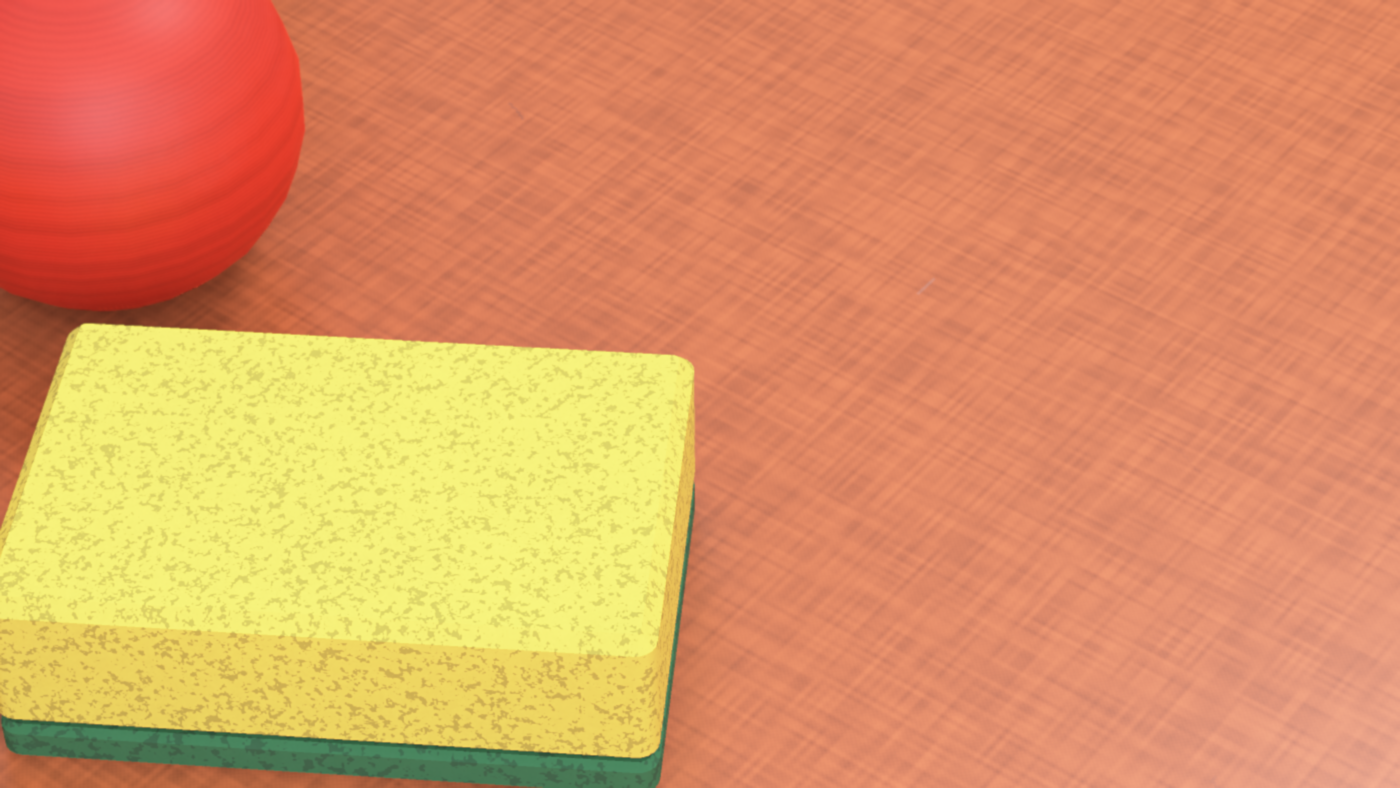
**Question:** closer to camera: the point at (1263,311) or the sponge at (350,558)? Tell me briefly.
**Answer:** The sponge at (350,558), it seems.

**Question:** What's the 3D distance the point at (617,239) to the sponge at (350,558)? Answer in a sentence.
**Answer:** I get 10.7 centimetres.

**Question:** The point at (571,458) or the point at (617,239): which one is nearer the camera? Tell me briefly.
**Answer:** Looks like the point at (571,458).

